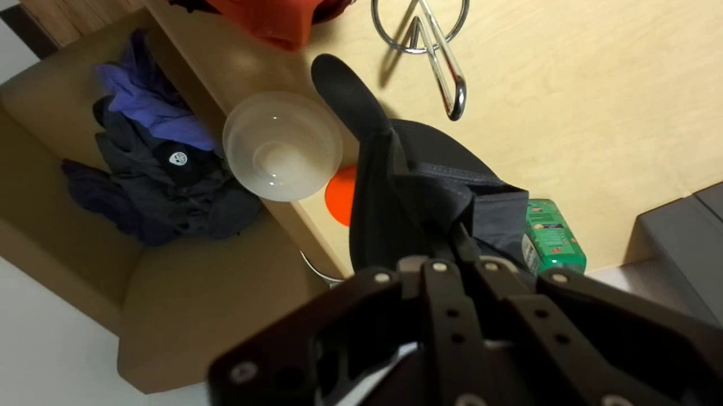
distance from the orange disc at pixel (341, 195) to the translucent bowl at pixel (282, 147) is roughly 14 centimeters
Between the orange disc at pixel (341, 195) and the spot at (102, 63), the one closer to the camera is the orange disc at pixel (341, 195).
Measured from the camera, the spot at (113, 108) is 86 centimeters away.
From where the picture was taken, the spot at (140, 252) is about 123 centimeters away.
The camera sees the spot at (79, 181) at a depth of 106 centimeters.
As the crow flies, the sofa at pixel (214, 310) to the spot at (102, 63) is 62 centimeters.
